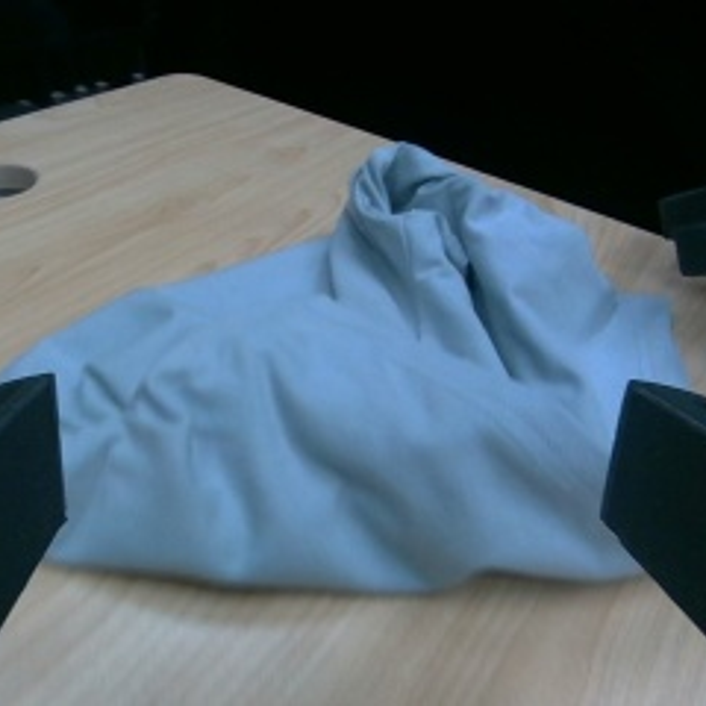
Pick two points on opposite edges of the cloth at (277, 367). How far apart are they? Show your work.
Real span ≈ 29.4 cm
Edges: (7, 367), (683, 367)
Span in the image = 683 - 7 = 676 px
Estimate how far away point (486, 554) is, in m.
0.189
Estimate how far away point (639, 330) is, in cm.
30.5
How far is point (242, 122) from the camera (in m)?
0.503
